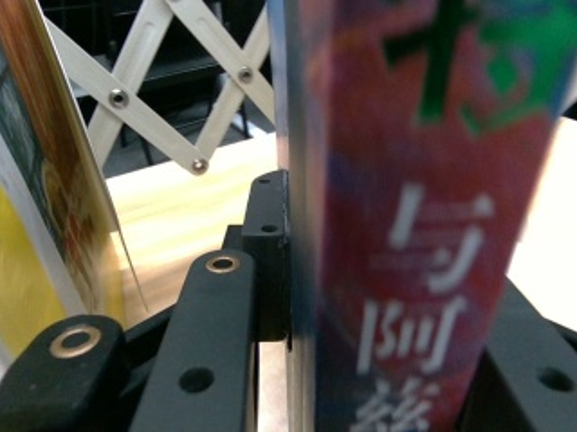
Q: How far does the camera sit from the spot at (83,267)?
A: From the lens, the spot at (83,267) is about 0.151 m away.
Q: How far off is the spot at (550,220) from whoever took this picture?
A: Seen from the camera, the spot at (550,220) lies at a depth of 0.271 m.
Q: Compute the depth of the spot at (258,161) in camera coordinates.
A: From where the picture was taken, the spot at (258,161) is about 0.347 m away.
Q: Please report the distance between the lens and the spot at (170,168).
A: Relative to the camera, the spot at (170,168) sits at a depth of 0.340 m.
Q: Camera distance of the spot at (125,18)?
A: The spot at (125,18) lies at roughly 1.307 m from the camera.
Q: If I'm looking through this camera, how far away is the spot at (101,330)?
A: In this image, the depth of the spot at (101,330) is roughly 0.063 m.
